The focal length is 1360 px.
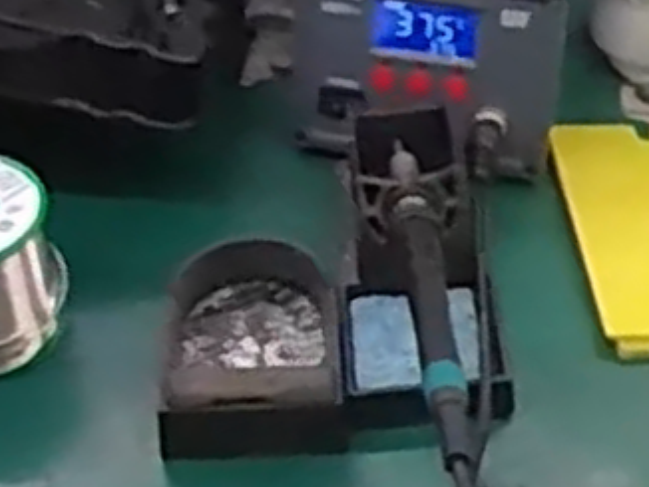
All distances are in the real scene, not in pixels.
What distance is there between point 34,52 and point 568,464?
0.973 feet

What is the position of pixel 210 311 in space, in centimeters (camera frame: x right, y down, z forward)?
(-5.1, 3.0, 60.9)

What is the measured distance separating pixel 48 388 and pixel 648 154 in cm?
31.6

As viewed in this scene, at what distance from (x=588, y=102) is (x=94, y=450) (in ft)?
1.059

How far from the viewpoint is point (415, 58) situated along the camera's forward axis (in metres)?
0.654

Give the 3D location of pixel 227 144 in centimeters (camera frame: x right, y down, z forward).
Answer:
(-4.9, -5.1, 70.1)

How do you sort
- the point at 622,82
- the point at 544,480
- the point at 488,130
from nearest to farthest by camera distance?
the point at 544,480 → the point at 488,130 → the point at 622,82

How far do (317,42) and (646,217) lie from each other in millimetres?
181

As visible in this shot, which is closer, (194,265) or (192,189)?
(194,265)

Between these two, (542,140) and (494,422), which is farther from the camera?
(542,140)

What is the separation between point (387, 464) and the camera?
1.814ft

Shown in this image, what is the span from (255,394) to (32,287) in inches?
4.31

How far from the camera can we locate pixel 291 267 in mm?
614

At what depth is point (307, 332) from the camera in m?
0.599

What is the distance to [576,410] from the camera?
0.577 meters

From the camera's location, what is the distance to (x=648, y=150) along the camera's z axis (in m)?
0.686

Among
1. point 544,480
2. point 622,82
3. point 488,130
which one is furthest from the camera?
point 622,82

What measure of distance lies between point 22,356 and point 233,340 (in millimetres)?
90

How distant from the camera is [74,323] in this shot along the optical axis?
621 millimetres

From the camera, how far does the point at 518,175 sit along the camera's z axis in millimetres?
665

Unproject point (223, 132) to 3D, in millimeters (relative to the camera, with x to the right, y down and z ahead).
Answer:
(-52, -58, 707)

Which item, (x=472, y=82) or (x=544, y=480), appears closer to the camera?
(x=544, y=480)

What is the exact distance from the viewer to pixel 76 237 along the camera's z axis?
2.158 ft
